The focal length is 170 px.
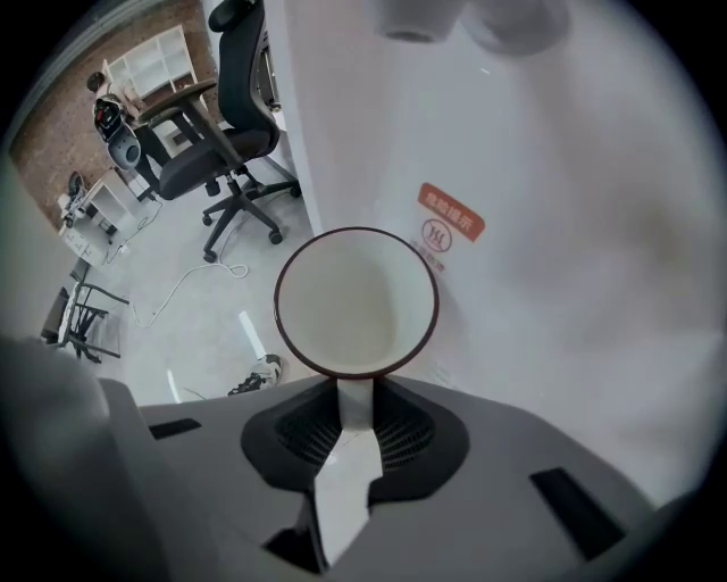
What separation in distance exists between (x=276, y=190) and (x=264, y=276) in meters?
0.592

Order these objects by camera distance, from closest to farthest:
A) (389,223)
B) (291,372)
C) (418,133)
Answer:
(418,133), (389,223), (291,372)

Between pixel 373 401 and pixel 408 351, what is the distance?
0.039 m

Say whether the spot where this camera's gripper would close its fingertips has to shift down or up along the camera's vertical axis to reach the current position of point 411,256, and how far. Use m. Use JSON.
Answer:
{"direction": "up", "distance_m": 0.071}

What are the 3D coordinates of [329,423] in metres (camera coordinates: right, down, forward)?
(-0.019, 0.076, 0.082)

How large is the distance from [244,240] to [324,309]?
3.263 ft

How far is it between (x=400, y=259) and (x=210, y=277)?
104.2 centimetres

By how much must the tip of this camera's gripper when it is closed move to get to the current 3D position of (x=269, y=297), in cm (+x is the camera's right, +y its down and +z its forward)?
(-39.6, -1.7, 58.2)

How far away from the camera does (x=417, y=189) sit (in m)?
0.070

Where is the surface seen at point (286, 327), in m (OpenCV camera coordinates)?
(-0.040, 0.020, 0.085)

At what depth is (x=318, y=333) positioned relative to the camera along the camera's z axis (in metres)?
0.091

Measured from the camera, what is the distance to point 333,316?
0.312 feet

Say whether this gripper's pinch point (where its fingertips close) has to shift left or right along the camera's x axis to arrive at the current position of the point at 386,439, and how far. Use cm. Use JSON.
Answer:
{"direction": "right", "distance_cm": 2.1}

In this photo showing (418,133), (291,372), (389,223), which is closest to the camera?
(418,133)

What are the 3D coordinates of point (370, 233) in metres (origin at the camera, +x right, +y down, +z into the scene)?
(0.005, -0.032, 0.097)

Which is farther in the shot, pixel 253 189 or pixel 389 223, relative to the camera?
pixel 253 189

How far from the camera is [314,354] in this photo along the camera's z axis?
0.085 meters

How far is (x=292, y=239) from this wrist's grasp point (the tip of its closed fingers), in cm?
84.3

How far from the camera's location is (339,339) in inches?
3.62

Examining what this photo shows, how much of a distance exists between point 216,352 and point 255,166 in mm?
1417

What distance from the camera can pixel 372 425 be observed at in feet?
0.302

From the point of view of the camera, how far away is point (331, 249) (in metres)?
0.098

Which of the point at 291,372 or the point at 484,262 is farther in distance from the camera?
the point at 291,372

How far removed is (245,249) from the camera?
2.597 feet

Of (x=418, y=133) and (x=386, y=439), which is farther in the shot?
(x=386, y=439)

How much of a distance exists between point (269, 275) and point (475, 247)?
818mm

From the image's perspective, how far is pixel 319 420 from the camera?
0.073 m
